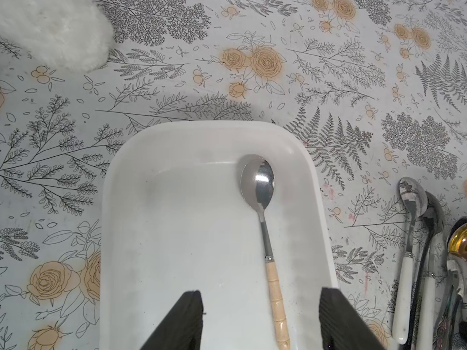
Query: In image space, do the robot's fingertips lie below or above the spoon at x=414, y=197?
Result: below
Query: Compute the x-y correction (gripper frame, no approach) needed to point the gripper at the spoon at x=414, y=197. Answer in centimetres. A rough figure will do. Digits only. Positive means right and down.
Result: (20, 10)
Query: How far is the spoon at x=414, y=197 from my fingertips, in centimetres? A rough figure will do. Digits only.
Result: 30
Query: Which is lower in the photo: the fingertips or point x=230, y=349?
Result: point x=230, y=349
